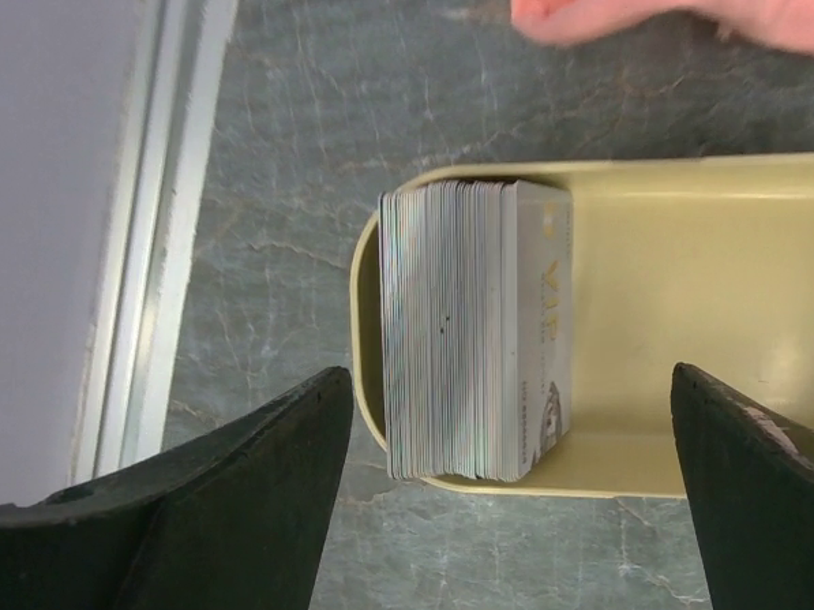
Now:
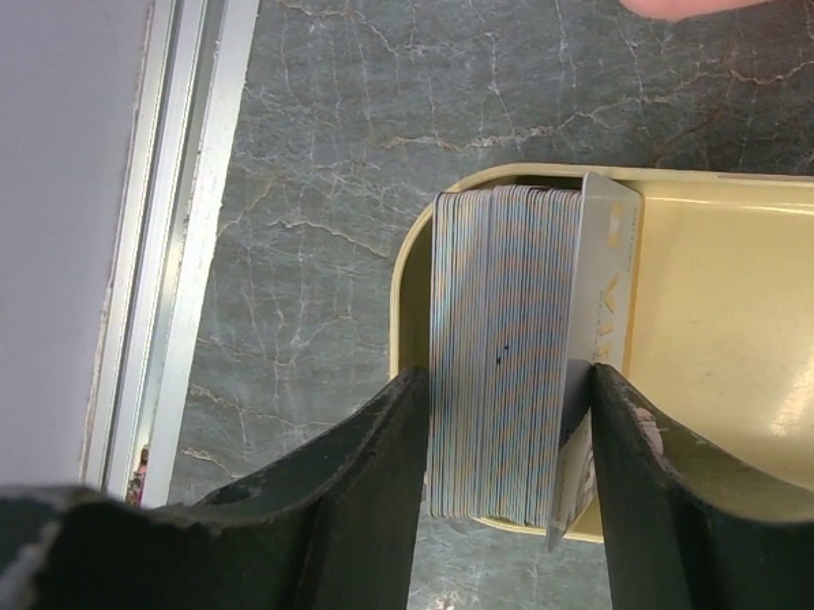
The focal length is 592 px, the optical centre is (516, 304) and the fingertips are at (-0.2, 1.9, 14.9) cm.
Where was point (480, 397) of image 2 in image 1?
[428, 365]
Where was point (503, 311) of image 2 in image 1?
[443, 287]
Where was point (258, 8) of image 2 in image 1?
[223, 62]
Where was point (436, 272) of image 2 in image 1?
[383, 259]
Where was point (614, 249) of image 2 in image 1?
[550, 239]
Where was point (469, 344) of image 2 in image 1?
[415, 319]
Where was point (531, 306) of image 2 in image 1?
[467, 280]
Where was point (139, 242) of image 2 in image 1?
[121, 278]
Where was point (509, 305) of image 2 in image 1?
[448, 280]
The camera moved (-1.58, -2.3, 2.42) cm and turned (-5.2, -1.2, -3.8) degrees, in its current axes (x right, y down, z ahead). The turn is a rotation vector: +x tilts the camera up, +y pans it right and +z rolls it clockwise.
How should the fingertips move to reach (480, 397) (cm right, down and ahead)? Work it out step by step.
Same point in image 1: (428, 365)
Lens distortion: small
Corrected for the turn = (428, 365) rotated by (5.2, 1.2, 3.8) degrees = (439, 305)
Parallax in y = 305 - 397 = -92 px
Pixels from centre = 305 - 304 = 1 px
Depth = (focal length * move down - pixels from centre * move ahead) / parallax = (592 * (-2.3) - 1 * 2.42) / (-92) = (-1361.6 - 2.42) / (-92) = -1364.02 / (-92) = 14.8 cm
Right of the camera = (x - centre x) * depth / focal length = (480 - 516) * 14.8 / 592 = -0.9 cm
Down from the camera = (y - centre y) * depth / focal length = (397 - 304) * 14.8 / 592 = 2.3 cm
Offset = (right, down, depth) - fingertips = (-0.9, 2.3, 14.8) - (-0.2, 1.9, 14.9) = (-0.7, 0.4, -0.1) cm
Between the fingers? yes
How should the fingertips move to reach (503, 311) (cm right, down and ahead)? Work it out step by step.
Same point in image 1: (443, 287)
Lens distortion: small
Corrected for the turn = (443, 287) rotated by (5.2, 1.2, 3.8) degrees = (458, 229)
Parallax in y = 229 - 311 = -82 px
Pixels from centre = 229 - 304 = -75 px
Depth = (focal length * move down - pixels from centre * move ahead) / parallax = (592 * (-2.3) - (-75) * 2.42) / (-82) = (-1361.6 - (-181.5)) / (-82) = -1180.1 / (-82) = 14.4 cm
Right of the camera = (x - centre x) * depth / focal length = (503 - 516) * 14.4 / 592 = -0.3 cm
Down from the camera = (y - centre y) * depth / focal length = (311 - 304) * 14.4 / 592 = 0.2 cm
Offset = (right, down, depth) - fingertips = (-0.3, 0.2, 14.4) - (-0.2, 1.9, 14.9) = (-0.1, -1.7, -0.5) cm
Between the fingers? maybe
